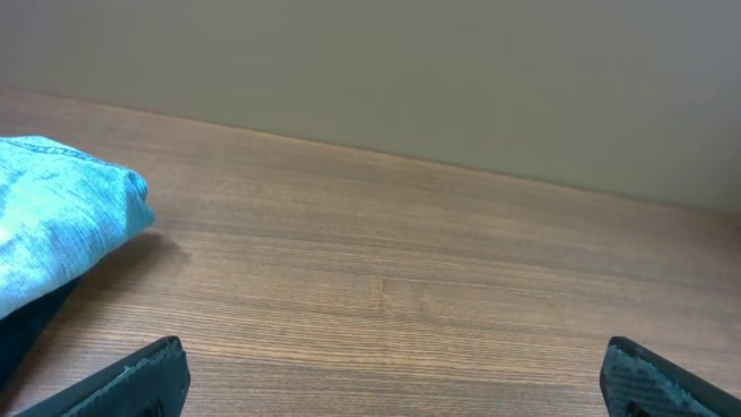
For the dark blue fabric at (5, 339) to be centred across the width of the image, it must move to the right.
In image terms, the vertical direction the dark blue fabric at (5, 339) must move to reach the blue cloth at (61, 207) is up.
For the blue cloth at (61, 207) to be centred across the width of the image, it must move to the right.
